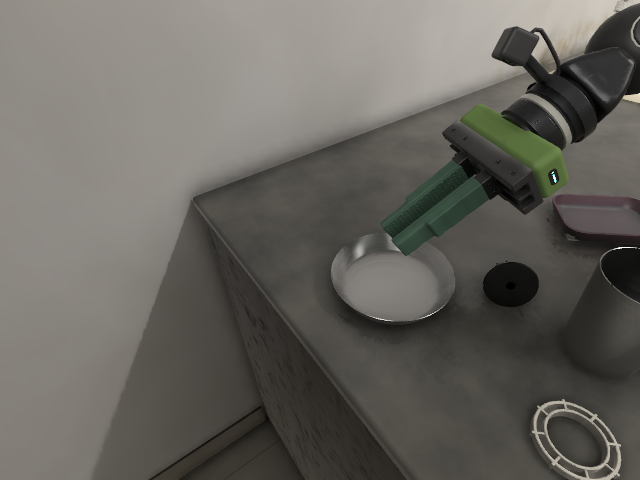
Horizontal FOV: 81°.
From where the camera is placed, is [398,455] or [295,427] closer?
[398,455]

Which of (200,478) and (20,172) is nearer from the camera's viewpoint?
(20,172)

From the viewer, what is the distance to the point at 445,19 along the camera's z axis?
0.706 m

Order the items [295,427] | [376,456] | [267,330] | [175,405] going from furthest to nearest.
[175,405]
[295,427]
[267,330]
[376,456]

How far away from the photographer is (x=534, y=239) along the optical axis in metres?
0.476

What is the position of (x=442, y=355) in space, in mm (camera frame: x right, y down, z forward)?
(118, 112, 359)

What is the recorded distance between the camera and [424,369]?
34.9cm

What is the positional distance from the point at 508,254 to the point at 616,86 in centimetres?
21.0

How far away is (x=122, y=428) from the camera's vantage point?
0.783m

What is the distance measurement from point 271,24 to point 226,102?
125mm

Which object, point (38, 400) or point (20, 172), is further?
point (38, 400)

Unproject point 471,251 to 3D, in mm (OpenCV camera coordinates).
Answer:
(190, 14, 465)

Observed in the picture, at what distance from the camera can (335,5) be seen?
0.565 m

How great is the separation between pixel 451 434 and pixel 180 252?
0.499 m

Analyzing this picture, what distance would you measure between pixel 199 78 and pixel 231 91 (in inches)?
1.96

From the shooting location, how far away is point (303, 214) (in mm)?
541

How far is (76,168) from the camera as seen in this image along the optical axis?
0.478 metres

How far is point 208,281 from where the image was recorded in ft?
2.320

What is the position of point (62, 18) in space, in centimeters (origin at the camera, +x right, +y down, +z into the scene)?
(-27.4, -23.6, 39.6)

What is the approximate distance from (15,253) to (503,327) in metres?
0.602

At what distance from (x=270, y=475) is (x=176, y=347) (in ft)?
1.672

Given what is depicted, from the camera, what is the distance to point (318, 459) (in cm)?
67.2

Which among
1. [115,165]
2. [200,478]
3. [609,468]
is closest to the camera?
[609,468]
